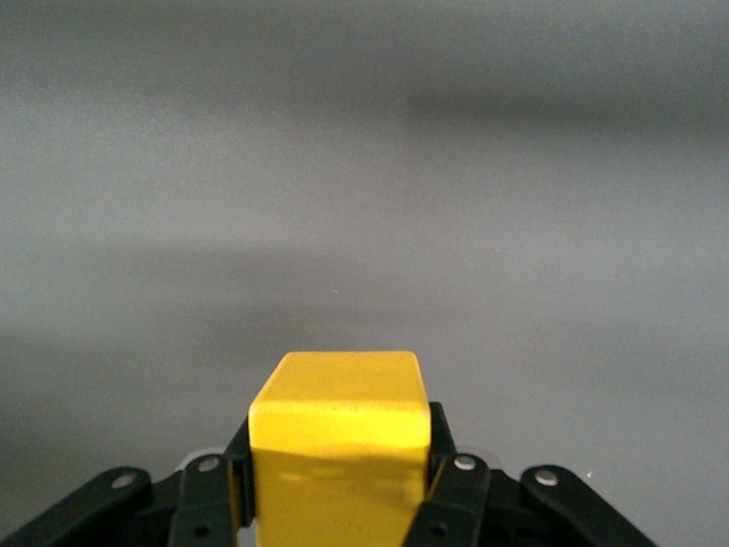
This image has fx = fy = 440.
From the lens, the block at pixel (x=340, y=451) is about 121 millimeters away.
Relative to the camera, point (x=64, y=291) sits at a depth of 421 millimeters.
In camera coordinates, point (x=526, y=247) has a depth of 382 millimeters.
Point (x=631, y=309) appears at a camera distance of 386 millimeters.
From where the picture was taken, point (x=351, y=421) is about 120 millimeters away.
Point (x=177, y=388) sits 433 millimeters from the camera.
